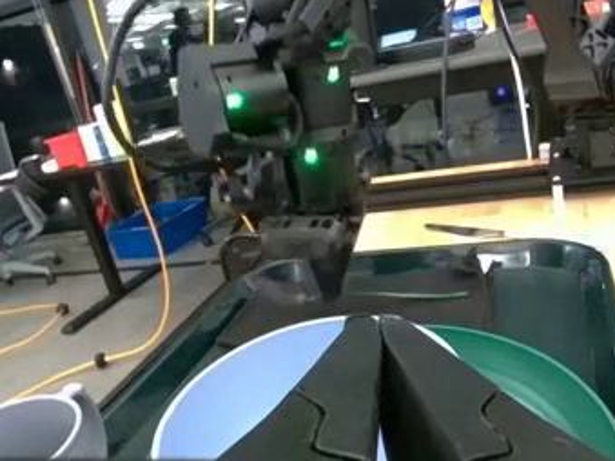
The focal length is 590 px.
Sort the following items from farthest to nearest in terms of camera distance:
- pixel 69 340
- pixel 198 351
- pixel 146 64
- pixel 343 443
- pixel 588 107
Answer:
pixel 146 64, pixel 69 340, pixel 588 107, pixel 198 351, pixel 343 443

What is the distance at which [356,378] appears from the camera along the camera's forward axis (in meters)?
0.077

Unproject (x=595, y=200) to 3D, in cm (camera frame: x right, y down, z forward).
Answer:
(34.4, -3.6, 68.8)

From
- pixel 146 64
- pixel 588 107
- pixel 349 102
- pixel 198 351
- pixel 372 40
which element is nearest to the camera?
pixel 349 102

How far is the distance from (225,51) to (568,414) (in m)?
0.324

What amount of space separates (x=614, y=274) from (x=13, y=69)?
437.7 cm

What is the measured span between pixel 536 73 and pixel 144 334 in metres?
2.083

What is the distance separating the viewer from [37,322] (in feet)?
10.043

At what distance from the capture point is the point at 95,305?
301.6 centimetres

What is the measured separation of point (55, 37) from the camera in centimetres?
374.0

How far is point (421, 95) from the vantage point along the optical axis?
1.175 m

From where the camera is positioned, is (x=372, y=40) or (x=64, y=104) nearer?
(x=372, y=40)

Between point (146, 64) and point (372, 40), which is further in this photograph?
point (146, 64)

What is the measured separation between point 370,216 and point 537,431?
2.483 feet

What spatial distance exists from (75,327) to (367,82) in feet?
7.269

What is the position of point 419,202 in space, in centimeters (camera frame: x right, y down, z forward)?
(15.8, -3.9, 82.3)

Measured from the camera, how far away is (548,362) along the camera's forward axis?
1.094 ft

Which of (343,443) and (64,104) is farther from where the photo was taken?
(64,104)

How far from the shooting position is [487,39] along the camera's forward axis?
1260 millimetres

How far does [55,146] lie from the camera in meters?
2.529

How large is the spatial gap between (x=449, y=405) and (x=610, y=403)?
0.318 metres

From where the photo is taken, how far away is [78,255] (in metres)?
3.939

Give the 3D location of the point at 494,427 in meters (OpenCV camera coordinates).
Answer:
(0.020, 0.021, 0.063)
